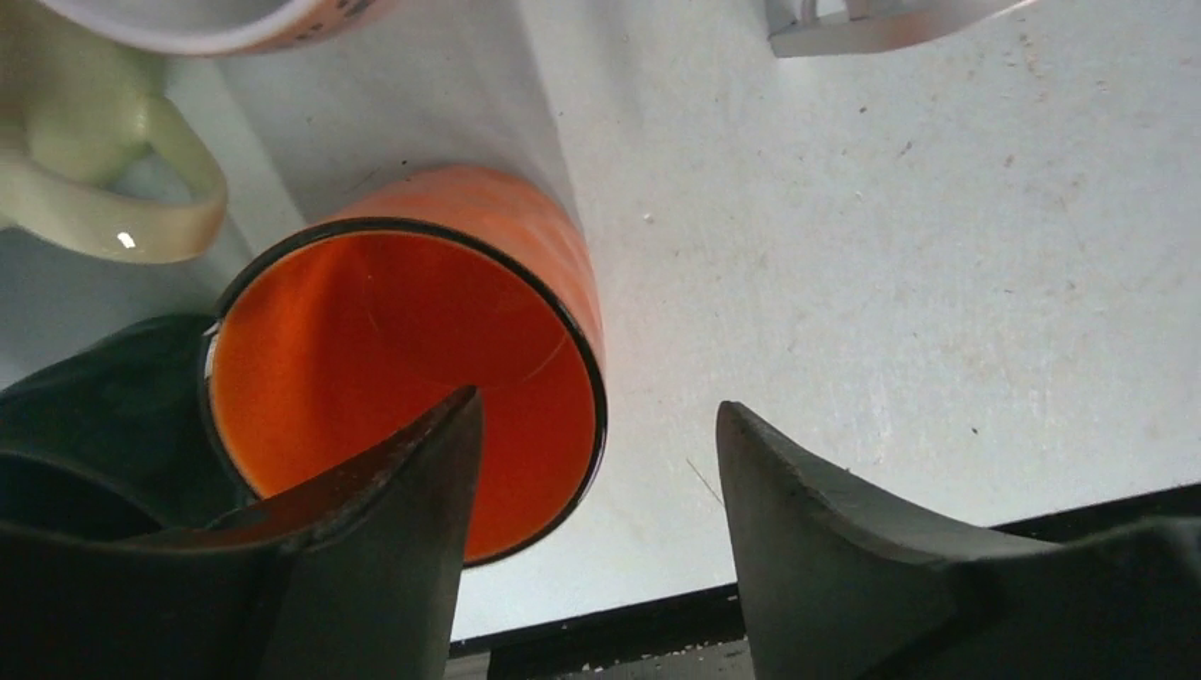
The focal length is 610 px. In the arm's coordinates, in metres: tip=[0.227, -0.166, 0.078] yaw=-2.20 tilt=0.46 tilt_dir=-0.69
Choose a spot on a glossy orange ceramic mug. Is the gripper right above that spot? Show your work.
Glossy orange ceramic mug: at (422, 296)
Going straight down, the gripper lands at: (597, 414)
Error right in the picture ~ -0.059 m
Error up in the picture ~ 0.006 m
Picture right, in the arm's axes = (cos(yaw), sin(yaw)) = (cos(-2.20), sin(-2.20)) = (-0.589, -0.808)
Picture up, in the arm's axes = (-sin(yaw), cos(yaw)) = (0.808, -0.589)
Move = error right * picture right + error up * picture up = -0.059 * (-0.589, -0.808) + 0.006 * (0.808, -0.589) = (0.040, 0.044) m
New position = tip + move = (0.227, -0.166) + (0.040, 0.044) = (0.267, -0.122) m
Length of the move = sqrt(0.040**2 + 0.044**2) = 0.059 m
Lined up (within 0.02 m)? 0.059 >= 0.02, so no
